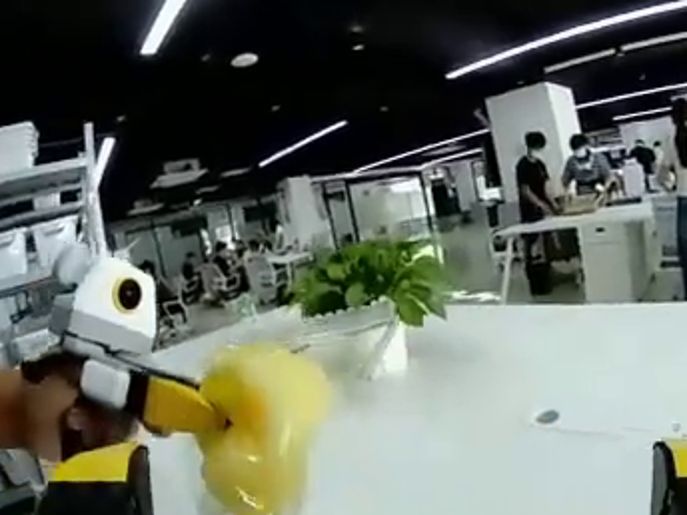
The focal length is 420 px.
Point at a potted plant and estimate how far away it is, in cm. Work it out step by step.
Pixel: (374, 288)
Endpoints: (338, 336), (421, 244)
Size in pixels = √((421 − 338)² + (336 − 244)²) = 124 px
Actual size ≈ 28.1 cm
Depth = focal length × actual size ÷ size in pixels = 420 × 28.1 ÷ 124 = 95.2 cm
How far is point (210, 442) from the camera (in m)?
0.176
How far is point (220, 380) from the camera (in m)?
0.187
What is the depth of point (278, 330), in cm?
155.5
